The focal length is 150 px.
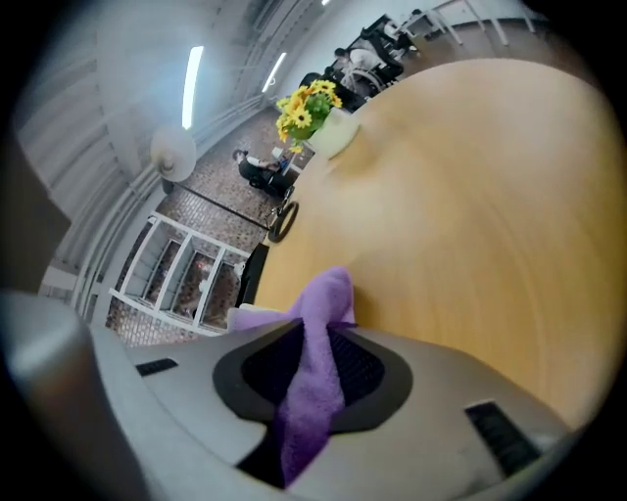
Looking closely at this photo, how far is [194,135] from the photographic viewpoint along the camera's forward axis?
6.727ft

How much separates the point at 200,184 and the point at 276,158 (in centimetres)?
164.2

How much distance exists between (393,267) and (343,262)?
64 mm

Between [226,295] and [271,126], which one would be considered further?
[271,126]

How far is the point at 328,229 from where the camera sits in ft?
0.755

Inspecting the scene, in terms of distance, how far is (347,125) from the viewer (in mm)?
274

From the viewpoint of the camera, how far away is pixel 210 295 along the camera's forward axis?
1.871 metres

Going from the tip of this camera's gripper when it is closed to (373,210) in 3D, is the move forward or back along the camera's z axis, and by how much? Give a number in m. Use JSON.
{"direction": "forward", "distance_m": 0.052}

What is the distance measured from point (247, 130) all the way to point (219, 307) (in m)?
4.480

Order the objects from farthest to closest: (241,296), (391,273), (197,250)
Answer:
(197,250), (241,296), (391,273)

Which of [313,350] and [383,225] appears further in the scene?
[383,225]

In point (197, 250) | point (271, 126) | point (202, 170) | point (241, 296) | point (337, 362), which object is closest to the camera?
point (337, 362)

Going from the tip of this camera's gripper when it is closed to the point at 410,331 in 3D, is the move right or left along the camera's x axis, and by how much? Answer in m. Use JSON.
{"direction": "right", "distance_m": 0.073}

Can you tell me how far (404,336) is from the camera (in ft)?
0.270

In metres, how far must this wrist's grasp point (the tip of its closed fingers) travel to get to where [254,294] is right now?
0.418

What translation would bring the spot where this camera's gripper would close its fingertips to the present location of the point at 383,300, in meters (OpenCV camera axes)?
(0.064, -0.009, 0.002)

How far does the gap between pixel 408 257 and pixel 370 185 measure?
118mm

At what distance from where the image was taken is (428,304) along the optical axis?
0.079 m

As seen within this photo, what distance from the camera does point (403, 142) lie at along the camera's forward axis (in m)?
0.152

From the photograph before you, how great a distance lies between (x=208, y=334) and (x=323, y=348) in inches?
68.71

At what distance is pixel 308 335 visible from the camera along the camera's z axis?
99 mm

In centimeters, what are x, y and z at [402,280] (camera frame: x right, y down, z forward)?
(6.9, 2.6, 10.3)

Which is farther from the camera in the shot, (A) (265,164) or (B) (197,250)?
(A) (265,164)

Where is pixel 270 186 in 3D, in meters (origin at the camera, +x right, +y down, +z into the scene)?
(-0.768, -1.105, 2.517)

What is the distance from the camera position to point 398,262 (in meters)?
0.111

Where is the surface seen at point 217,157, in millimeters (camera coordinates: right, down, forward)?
(-2125, -1995, 2624)

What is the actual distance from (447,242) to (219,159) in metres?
3.871
